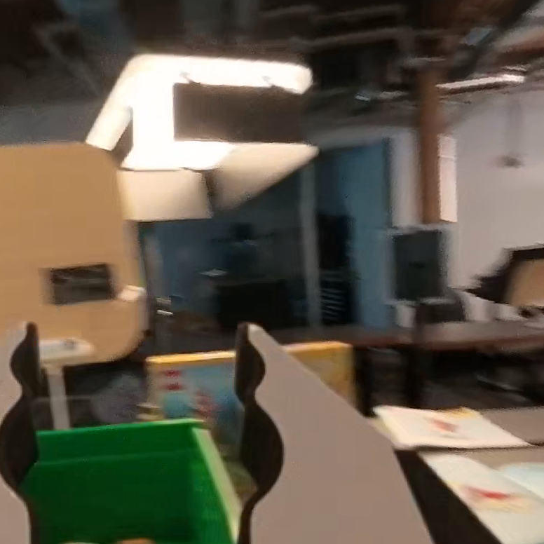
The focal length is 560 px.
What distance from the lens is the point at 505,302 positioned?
3012mm

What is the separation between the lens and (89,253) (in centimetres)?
58.5

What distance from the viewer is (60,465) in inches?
16.73

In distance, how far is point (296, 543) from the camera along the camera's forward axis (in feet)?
0.240

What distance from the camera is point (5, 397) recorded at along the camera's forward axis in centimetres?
9.3
